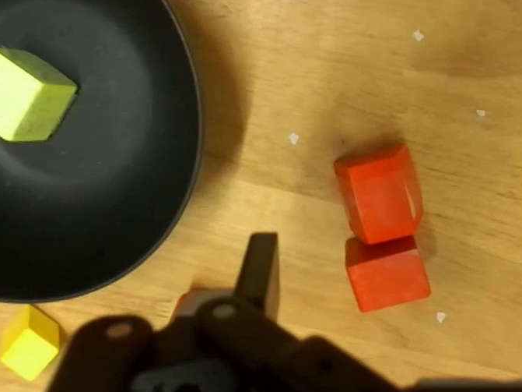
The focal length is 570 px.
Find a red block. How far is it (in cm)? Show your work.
Pixel: (386, 272)
Edge pixels: (349, 277), (422, 260)
Size in pixels = √((422 - 349)² + (277 - 260)²) = 75 px
Actual size ≈ 3.6 cm
Depth = focal length × actual size / size in pixels = 570 × 3.6 / 75 = 27.4 cm
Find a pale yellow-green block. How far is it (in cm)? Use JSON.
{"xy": [19, 93], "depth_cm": 26.0}
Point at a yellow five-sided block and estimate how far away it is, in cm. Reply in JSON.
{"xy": [30, 338], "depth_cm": 31.3}
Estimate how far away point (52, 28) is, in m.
0.282
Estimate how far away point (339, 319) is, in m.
0.327
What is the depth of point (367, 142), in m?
0.297
